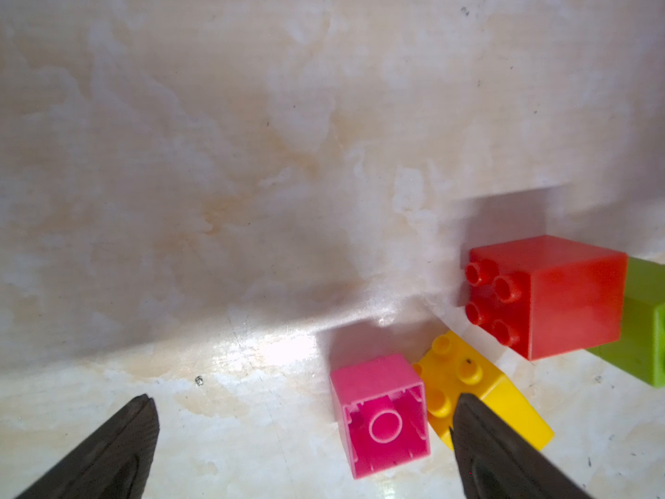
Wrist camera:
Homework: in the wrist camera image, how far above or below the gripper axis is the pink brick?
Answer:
2.1 cm down
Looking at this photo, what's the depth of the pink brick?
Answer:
11.8 cm
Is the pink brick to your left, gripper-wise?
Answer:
no
